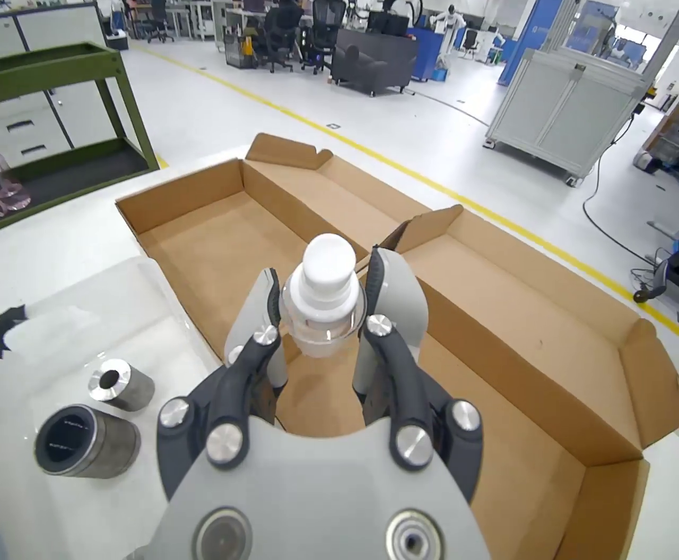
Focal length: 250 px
Give your best guess for how wide the steel bushing at 120,384 is. (Unit: metres) Number only. 0.040
What's the range from the camera to the steel bushing at 120,384 (metres)? Number only. 0.222
Give an estimate of the overall length of the steel bushing at 120,384. (Unit: metres) Number only. 0.060
